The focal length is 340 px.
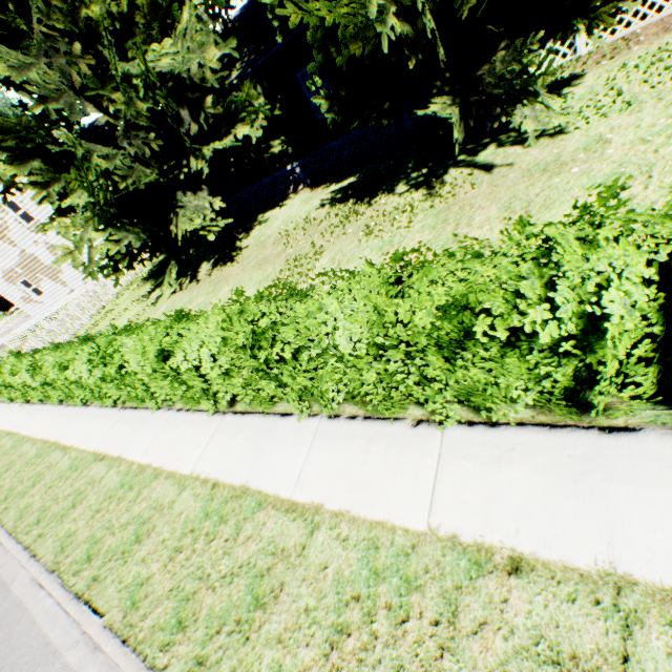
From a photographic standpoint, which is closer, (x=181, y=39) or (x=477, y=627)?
(x=477, y=627)

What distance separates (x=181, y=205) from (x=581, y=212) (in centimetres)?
1196

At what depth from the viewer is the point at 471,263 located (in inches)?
114

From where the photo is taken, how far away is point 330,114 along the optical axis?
28.8ft

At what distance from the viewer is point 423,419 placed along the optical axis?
13.1 ft

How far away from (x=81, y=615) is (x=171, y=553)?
155cm

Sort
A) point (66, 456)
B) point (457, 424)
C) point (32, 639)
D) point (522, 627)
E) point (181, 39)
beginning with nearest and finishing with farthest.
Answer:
point (522, 627) < point (457, 424) < point (32, 639) < point (66, 456) < point (181, 39)

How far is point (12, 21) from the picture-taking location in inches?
343

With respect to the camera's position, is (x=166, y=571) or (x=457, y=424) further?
(x=166, y=571)

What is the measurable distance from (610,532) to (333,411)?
2833 millimetres

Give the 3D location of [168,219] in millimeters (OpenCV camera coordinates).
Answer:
(-6125, -4244, 12289)

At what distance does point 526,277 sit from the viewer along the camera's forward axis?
2426 mm

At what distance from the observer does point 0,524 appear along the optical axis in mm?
7609

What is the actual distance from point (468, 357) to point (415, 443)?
1.42 m

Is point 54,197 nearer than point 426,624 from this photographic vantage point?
No

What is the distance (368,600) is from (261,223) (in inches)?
559

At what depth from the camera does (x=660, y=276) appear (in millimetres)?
2434

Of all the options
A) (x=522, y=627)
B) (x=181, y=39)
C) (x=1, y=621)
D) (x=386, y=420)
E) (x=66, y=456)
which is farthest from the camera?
(x=181, y=39)

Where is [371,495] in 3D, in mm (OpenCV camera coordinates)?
(386, 1746, 3688)

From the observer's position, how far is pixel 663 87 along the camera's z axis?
6324 millimetres

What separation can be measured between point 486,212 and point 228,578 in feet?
23.3

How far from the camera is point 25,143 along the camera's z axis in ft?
31.5

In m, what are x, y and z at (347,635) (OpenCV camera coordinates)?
(0.10, 2.61, 2.92)
